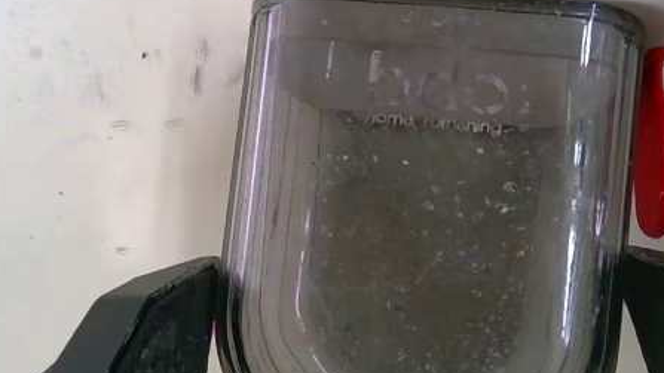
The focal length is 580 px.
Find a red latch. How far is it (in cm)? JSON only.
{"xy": [654, 182], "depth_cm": 10.4}
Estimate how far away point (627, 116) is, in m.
0.091
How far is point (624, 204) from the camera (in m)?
0.093
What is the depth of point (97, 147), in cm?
12.8
